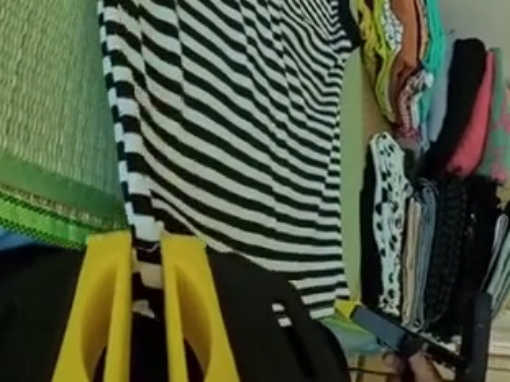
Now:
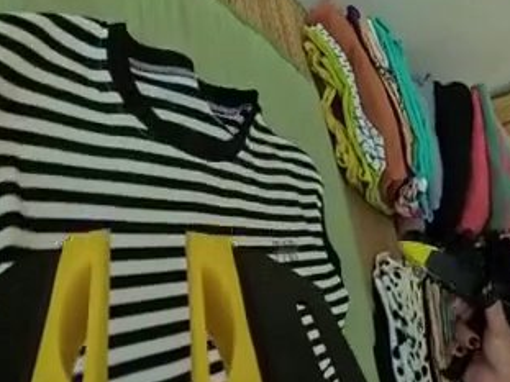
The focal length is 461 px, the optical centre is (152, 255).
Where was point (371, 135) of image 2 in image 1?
[393, 23]
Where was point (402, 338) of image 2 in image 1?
[386, 199]
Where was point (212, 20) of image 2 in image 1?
out of view
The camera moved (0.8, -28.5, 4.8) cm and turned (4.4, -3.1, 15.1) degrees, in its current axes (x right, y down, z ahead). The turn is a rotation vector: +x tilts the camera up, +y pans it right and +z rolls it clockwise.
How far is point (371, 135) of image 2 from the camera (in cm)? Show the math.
In image 1: (393, 23)
Lens distortion: too large to triangulate
Depth by eye ≈ 68.6 cm
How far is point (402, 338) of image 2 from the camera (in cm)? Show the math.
In image 1: (386, 199)
Lens distortion: too large to triangulate
Depth by eye ≈ 68.1 cm
